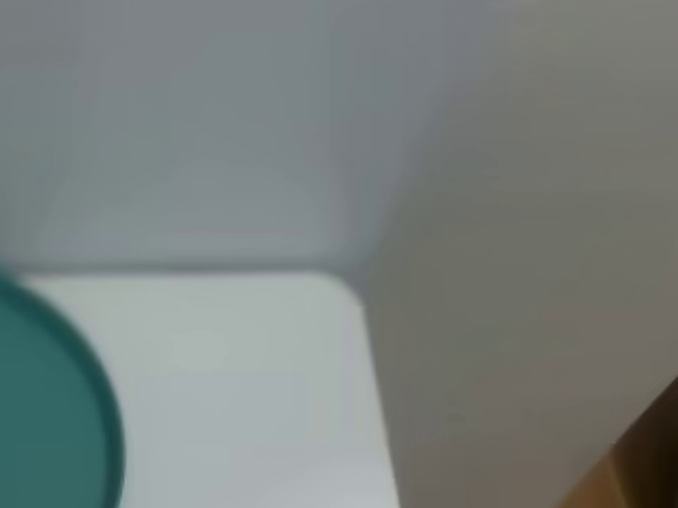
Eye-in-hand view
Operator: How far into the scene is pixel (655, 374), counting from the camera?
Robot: Close to 116.2 centimeters.
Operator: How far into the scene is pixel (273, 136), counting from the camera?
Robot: Close to 64.0 centimeters.
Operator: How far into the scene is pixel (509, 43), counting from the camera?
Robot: Close to 71.0 centimeters.
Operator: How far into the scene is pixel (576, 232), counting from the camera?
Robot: Close to 90.9 centimeters.
